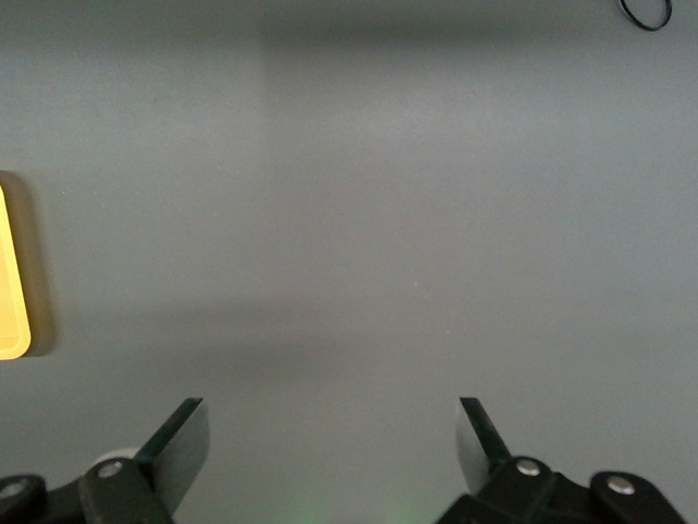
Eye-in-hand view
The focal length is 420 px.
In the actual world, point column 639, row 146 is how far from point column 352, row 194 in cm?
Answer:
about 39.1 cm
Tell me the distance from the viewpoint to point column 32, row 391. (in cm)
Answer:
about 62.5 cm
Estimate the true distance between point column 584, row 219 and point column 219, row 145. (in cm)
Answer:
about 50.6 cm
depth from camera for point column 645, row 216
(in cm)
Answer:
about 58.0 cm
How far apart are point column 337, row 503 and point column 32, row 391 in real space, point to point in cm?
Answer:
about 49.5 cm
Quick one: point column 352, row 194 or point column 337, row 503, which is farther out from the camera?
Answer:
point column 337, row 503
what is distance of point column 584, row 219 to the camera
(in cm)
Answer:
about 58.1 cm
